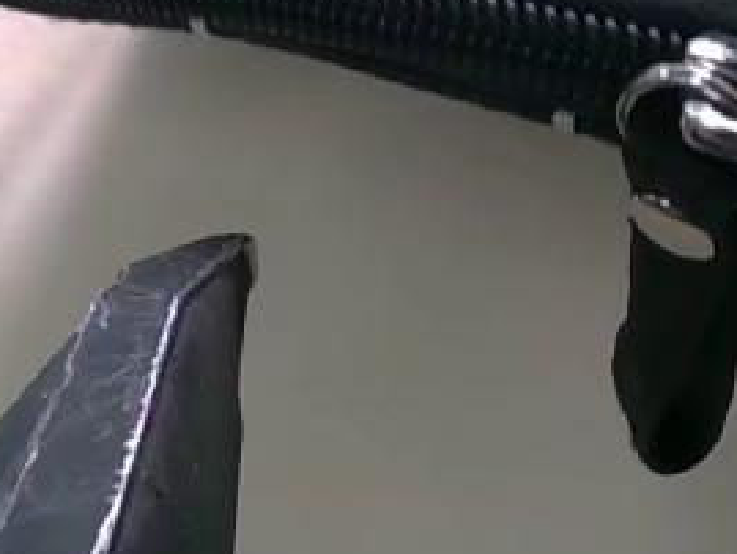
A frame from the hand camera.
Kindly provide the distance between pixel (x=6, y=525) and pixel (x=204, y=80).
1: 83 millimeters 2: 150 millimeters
2
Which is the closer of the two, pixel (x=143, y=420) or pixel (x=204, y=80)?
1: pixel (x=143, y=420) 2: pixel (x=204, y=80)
1
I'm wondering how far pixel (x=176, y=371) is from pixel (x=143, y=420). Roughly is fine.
7 millimeters
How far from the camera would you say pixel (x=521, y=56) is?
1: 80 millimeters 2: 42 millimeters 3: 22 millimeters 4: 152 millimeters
1
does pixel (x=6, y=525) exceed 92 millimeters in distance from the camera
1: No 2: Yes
1
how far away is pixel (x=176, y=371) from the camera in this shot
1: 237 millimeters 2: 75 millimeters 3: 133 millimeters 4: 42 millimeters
2
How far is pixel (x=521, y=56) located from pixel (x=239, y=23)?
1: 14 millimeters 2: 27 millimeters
2
